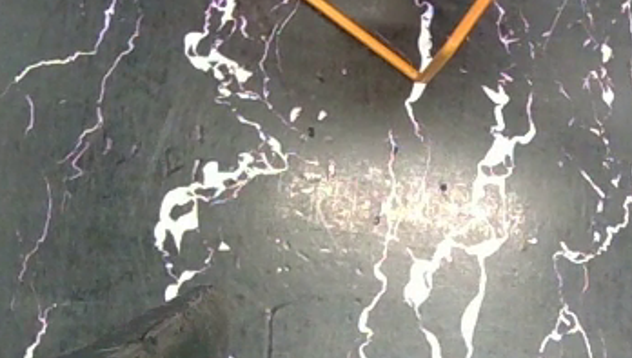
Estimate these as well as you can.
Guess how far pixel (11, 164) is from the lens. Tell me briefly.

13.5 in.

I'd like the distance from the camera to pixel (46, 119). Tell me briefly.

I'd estimate 13.7 in.

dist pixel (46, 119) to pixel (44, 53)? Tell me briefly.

The distance is about 1.1 in.

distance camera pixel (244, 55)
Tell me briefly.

The camera is 14.1 in from pixel (244, 55).

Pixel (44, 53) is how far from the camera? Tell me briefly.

It's roughly 13.8 in from the lens.

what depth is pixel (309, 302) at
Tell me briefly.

I'd estimate 13.5 in.

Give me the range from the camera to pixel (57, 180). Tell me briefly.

It's about 13.5 in away.

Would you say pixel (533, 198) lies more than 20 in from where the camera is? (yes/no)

No

